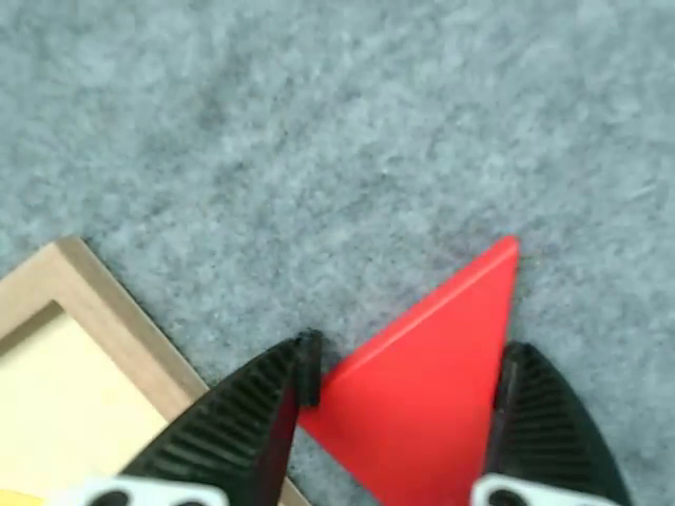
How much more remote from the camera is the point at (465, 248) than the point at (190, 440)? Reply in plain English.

Roughly 2.2 cm.

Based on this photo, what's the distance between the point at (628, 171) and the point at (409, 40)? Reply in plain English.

Estimated: 5.1 cm.

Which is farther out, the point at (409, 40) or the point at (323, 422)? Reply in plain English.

The point at (323, 422) lies farther out.

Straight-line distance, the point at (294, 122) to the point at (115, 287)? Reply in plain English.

Roughly 5.8 cm in a straight line.

